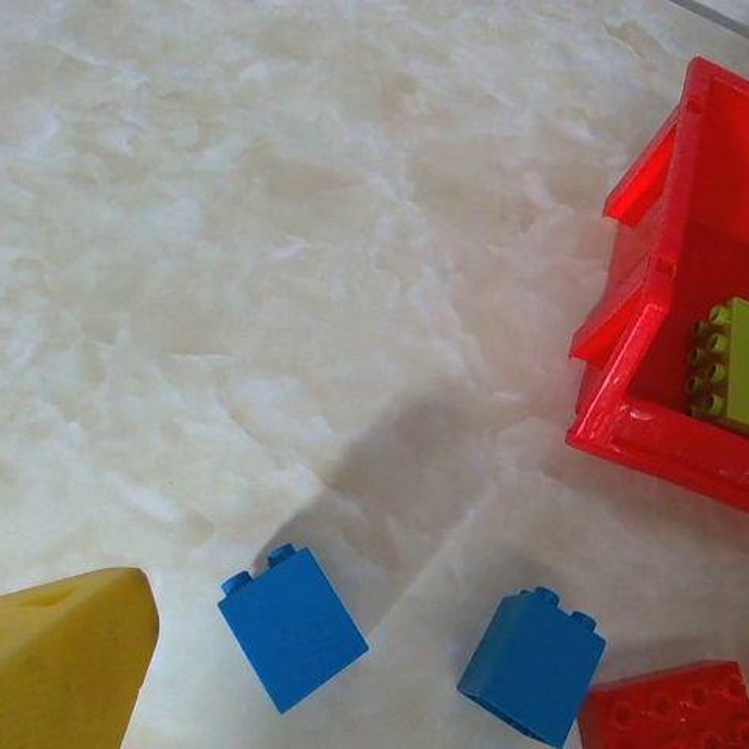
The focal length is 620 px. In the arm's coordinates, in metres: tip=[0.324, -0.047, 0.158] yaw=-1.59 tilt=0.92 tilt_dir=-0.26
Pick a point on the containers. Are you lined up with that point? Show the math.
Containers: pixel (699, 445)
Going straight down, the gripper lands at: (349, 631)
Offset right in the image ~ 0.131 m
Offset up in the image ~ 0.071 m
Image right, in the arm's axes = (cos(yaw), sin(yaw)) = (cos(-1.59), sin(-1.59)) = (-0.019, -1.000)
Image up, in the arm's axes = (-sin(yaw), cos(yaw)) = (1.000, -0.019)
Move = offset right * image right + offset up * image up = 0.131 * (-0.019, -1.000) + 0.071 * (1.000, -0.019) = (0.069, -0.132) m
Goal = tip + move = (0.324, -0.047) + (0.069, -0.132) = (0.393, -0.179) m
Length of the move = sqrt(0.069**2 + (-0.132)**2) = 0.149 m
Lined up (within 0.02 m)? 0.149 >= 0.02, so no
